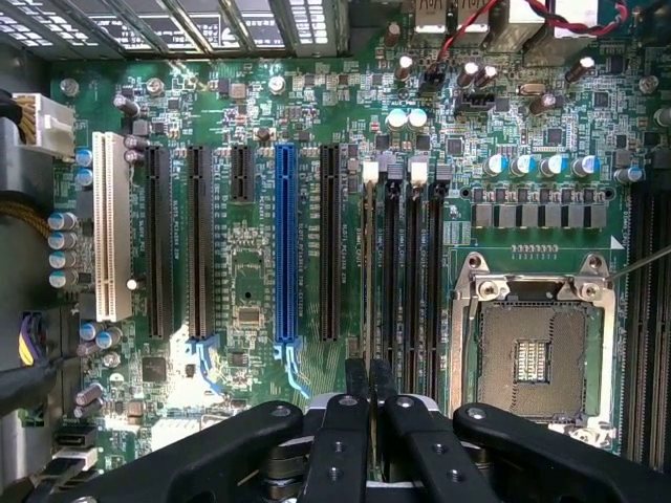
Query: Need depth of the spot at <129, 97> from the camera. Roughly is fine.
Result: 0.20 m from the camera.
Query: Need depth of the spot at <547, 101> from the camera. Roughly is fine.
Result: 0.18 m from the camera.
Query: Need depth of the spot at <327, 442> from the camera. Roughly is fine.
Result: 0.09 m from the camera.
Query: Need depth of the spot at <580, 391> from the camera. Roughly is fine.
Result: 0.20 m from the camera.
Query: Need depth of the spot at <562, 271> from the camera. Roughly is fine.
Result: 0.19 m from the camera.
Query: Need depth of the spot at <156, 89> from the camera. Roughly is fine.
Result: 0.20 m from the camera.
